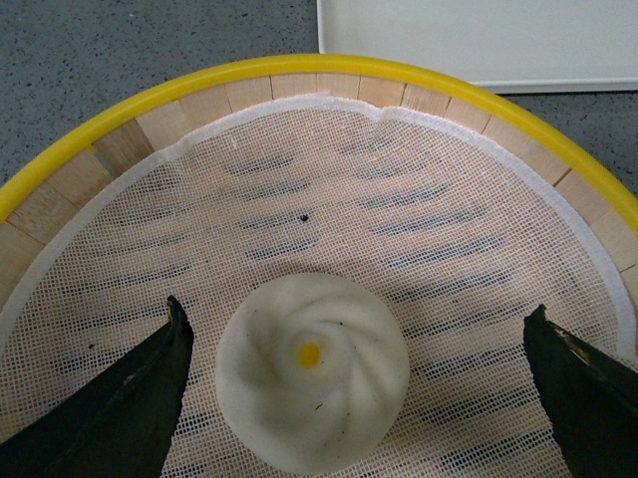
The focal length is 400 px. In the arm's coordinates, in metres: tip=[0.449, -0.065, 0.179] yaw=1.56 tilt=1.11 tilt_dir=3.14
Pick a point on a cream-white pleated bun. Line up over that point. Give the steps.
Cream-white pleated bun: pixel (313, 368)
Going straight down, the gripper lands at: (352, 334)
Offset right in the image ~ -0.010 m
Offset up in the image ~ -0.009 m
Image right, in the arm's axes = (cos(yaw), sin(yaw)) = (cos(1.56), sin(1.56)) = (0.011, 1.000)
Image up, in the arm's axes = (-sin(yaw), cos(yaw)) = (-1.000, 0.011)
Move = offset right * image right + offset up * image up = -0.010 * (0.011, 1.000) + (-0.009) * (-1.000, 0.011) = (0.009, -0.010) m
New position = tip + move = (0.449, -0.065) + (0.009, -0.010) = (0.458, -0.075) m
Distance to move = sqrt(0.009**2 + (-0.010)**2) = 0.013 m
Lined up before moving (within 0.02 m)? 0.013 < 0.02, so yes
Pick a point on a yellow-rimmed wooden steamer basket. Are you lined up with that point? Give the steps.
Yellow-rimmed wooden steamer basket: pixel (462, 423)
Going straight down, the gripper lands at: (352, 334)
Offset right in the image ~ 0.036 m
Offset up in the image ~ -0.017 m
Image right, in the arm's axes = (cos(yaw), sin(yaw)) = (cos(1.56), sin(1.56)) = (0.011, 1.000)
Image up, in the arm's axes = (-sin(yaw), cos(yaw)) = (-1.000, 0.011)
Move = offset right * image right + offset up * image up = 0.036 * (0.011, 1.000) + (-0.017) * (-1.000, 0.011) = (0.017, 0.036) m
New position = tip + move = (0.449, -0.065) + (0.017, 0.036) = (0.466, -0.029) m
Distance to move = sqrt(0.017**2 + 0.036**2) = 0.040 m
Lined up (within 0.02 m)? 0.040 >= 0.02, so no
